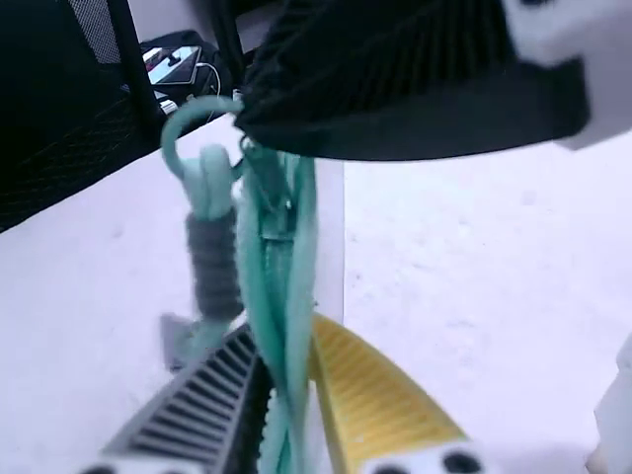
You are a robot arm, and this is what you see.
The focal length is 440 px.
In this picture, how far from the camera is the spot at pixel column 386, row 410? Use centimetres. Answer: About 9 centimetres.
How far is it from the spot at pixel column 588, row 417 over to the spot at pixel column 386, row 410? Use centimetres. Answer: About 23 centimetres.
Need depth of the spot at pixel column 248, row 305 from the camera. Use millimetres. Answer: About 114 millimetres.
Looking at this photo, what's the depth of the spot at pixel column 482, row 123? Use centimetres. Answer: About 9 centimetres.
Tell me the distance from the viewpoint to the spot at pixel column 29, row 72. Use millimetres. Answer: About 670 millimetres.
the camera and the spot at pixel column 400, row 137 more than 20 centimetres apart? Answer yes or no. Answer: No.
